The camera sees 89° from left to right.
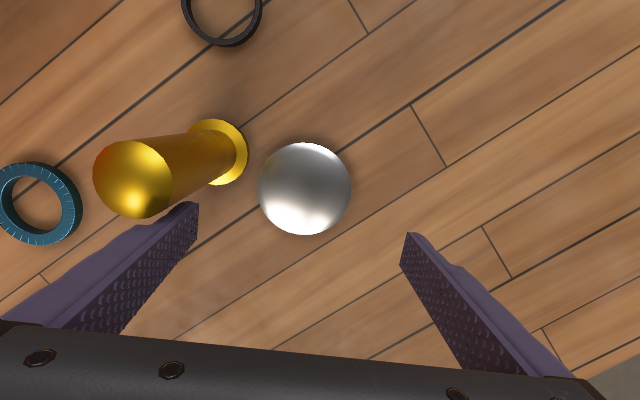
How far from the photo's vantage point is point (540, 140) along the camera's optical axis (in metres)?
0.262

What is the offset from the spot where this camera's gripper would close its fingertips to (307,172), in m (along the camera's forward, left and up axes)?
(0.053, -0.001, 0.044)

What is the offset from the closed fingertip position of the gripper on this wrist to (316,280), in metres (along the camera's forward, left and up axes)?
(0.087, -0.007, -0.050)

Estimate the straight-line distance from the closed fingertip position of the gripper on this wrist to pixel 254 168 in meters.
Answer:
0.090

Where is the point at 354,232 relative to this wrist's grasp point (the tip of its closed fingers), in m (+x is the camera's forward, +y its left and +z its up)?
(0.076, -0.040, -0.006)

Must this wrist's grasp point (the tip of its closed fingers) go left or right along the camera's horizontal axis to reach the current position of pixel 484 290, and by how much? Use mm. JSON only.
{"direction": "right", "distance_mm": 83}

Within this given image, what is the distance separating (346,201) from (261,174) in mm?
71

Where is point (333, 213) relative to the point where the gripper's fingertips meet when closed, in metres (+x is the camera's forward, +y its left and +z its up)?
(0.061, -0.021, 0.011)

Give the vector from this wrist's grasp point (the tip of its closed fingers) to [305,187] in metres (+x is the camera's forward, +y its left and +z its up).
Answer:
(0.056, 0.001, 0.032)

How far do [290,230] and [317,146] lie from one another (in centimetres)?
7.3

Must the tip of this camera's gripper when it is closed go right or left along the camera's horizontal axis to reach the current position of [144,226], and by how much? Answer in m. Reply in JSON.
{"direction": "left", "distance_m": 0.070}

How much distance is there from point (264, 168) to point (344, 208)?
72 millimetres

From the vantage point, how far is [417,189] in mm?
273

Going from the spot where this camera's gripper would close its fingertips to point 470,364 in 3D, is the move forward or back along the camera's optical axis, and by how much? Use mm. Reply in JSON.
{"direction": "back", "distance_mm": 82}

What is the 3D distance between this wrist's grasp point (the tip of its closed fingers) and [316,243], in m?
0.080

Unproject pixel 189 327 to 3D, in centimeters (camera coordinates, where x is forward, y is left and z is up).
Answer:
(30.7, 12.2, -11.9)

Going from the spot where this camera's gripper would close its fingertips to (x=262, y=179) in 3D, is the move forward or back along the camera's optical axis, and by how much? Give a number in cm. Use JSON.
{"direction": "forward", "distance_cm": 5.5}

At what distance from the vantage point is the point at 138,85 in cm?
25.4

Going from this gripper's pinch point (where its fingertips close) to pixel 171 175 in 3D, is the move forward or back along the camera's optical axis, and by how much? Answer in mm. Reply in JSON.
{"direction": "back", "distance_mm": 61}

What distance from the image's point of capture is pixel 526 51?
0.246m
